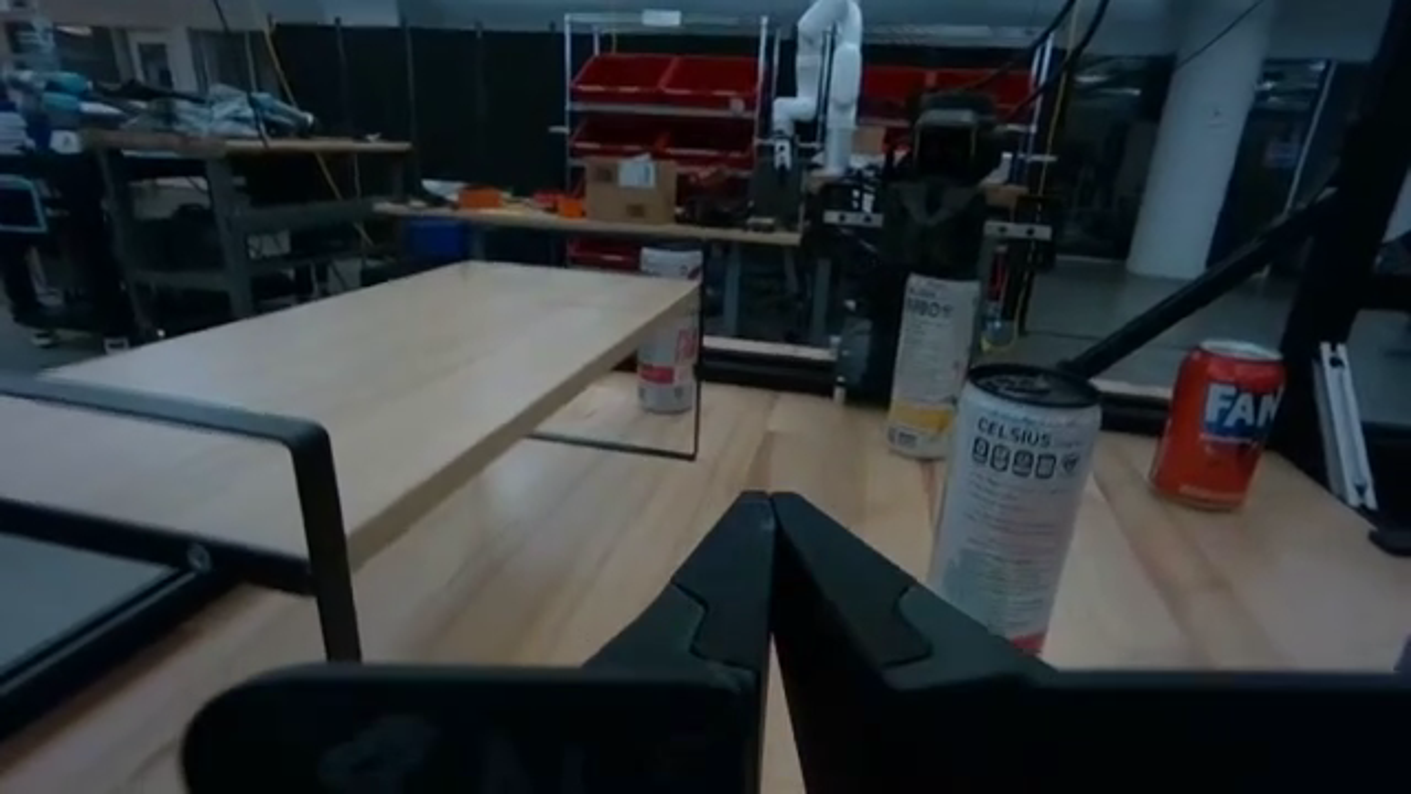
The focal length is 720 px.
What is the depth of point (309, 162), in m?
3.239
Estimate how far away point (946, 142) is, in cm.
55.6
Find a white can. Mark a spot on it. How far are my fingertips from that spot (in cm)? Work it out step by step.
Where the fingertips would meet: pixel (776, 528), depth ≈ 11.0 cm
White can: pixel (942, 301), depth ≈ 56.3 cm
Forward = object depth − fingertip depth = 56.3 − 11.0 = 45.3 cm
Right of the fingertips ≈ 17.3 cm
Down from the fingertips ≈ -10.0 cm
Straight-line distance = √(forward² + right² + down²) = √(45.3² + 17.3² + (-10.0)²) = 49.5 cm
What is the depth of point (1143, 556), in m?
0.476
